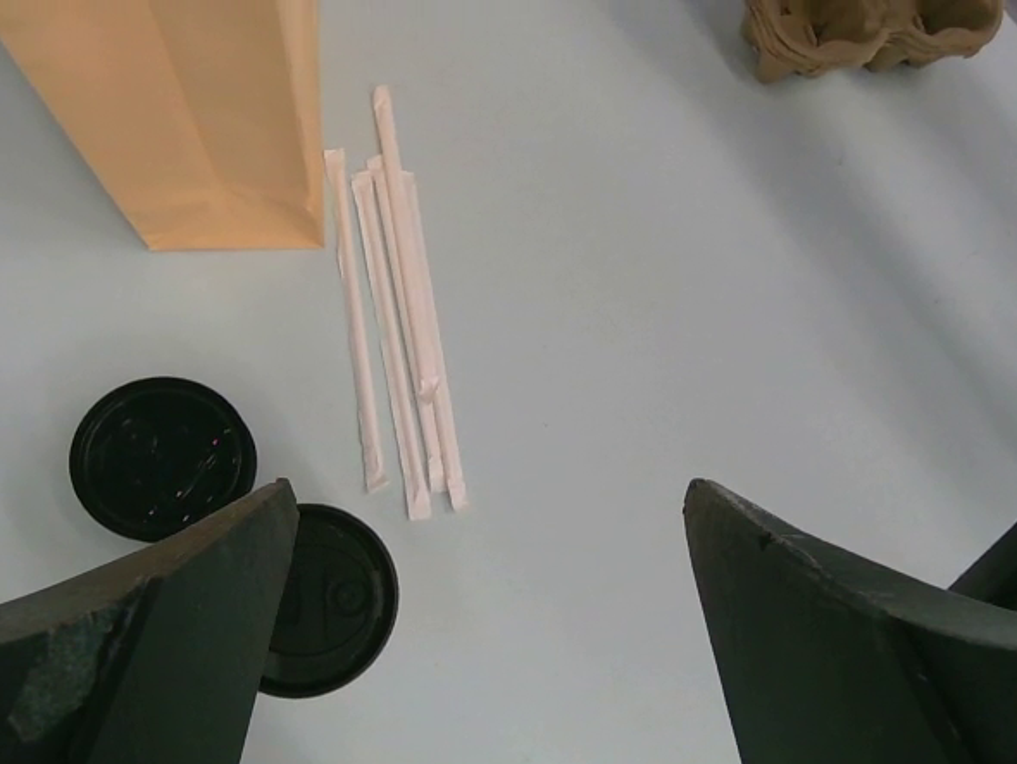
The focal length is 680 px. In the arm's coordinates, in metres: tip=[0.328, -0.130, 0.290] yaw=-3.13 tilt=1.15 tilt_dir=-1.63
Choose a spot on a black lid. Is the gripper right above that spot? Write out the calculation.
Black lid: at (162, 456)
Where the gripper would land: (423, 563)
Offset right in the picture ≈ -0.146 m
Offset up in the picture ≈ 0.055 m
Picture right, in the arm's axes = (cos(yaw), sin(yaw)) = (cos(-3.13), sin(-3.13)) = (-1.000, -0.012)
Picture up, in the arm's axes = (-sin(yaw), cos(yaw)) = (0.012, -1.000)
Move = offset right × picture right + offset up × picture up = -0.146 × (-1.000, -0.012) + 0.055 × (0.012, -1.000) = (0.147, -0.053) m
New position = tip + move = (0.328, -0.130) + (0.147, -0.053) = (0.475, -0.183) m
Length of the move = √(0.147² + (-0.053)²) = 0.156 m
Lined up (within 0.02 m)? 0.156 ≥ 0.02, so no
